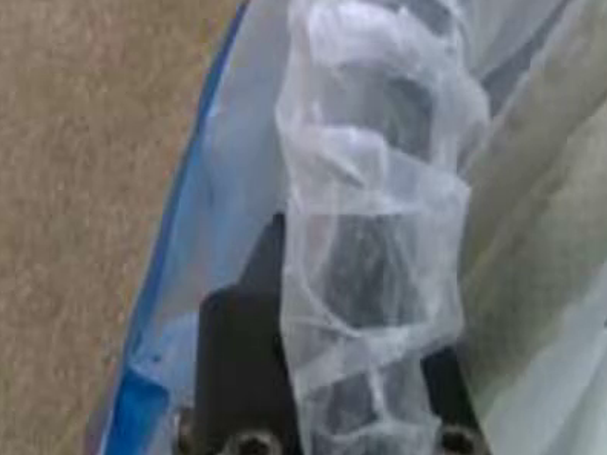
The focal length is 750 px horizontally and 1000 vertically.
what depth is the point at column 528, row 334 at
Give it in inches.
6.1 in
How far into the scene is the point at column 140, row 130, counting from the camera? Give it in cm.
37.9 cm
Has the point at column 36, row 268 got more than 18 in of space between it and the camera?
Nope
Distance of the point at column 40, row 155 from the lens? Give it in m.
0.363 m
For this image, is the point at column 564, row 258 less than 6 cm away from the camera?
Nope
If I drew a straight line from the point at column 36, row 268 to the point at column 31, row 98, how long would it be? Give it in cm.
7.0 cm
